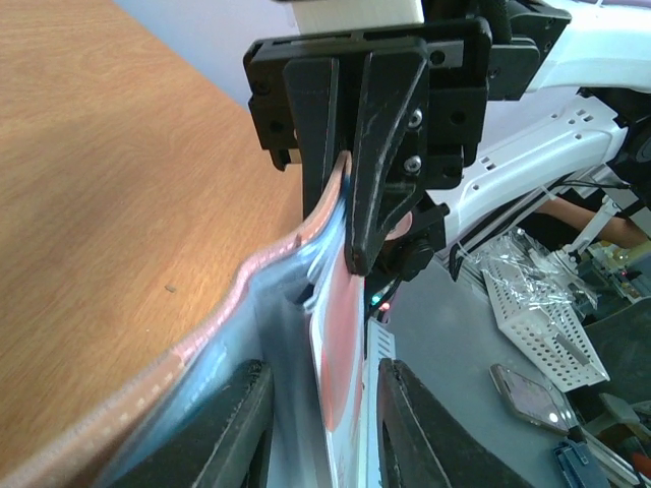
- Need depth of pixel 479,414 from the camera.
- Pixel 479,414 is at a depth of 49.7 cm.
- how much further is pixel 547,106 than pixel 308,299 from the cam
- The extra depth of pixel 547,106 over pixel 308,299 is 55.7 cm.
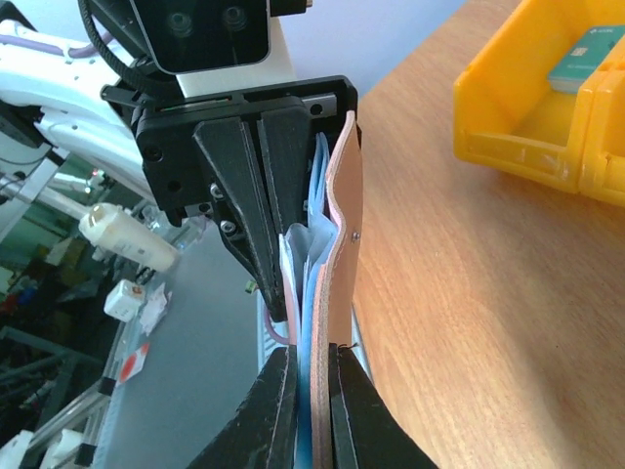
- Need depth of pixel 504,248 from the camera.
- Pixel 504,248 is at a depth of 29.7 cm.
- how much further is pixel 401,268 than pixel 209,173 from the cam
- The extra depth of pixel 401,268 over pixel 209,173 is 21.4 cm.
